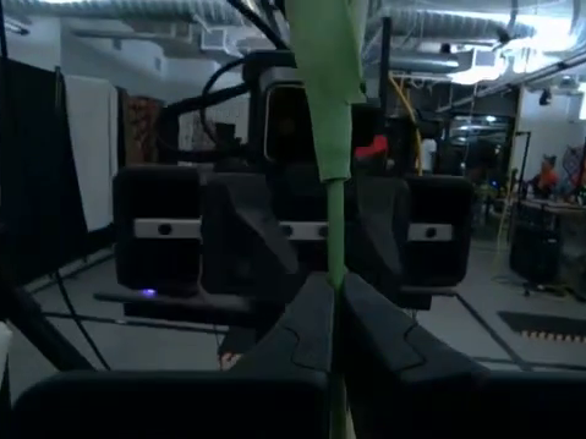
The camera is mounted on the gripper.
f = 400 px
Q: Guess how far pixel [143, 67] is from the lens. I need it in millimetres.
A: 4903
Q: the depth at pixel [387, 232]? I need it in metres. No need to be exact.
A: 0.16
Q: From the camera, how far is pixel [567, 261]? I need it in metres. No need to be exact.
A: 3.99
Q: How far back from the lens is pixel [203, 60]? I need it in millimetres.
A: 5034
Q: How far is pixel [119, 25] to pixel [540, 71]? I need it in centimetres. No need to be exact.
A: 490
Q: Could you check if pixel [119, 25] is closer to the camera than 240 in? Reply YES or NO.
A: YES
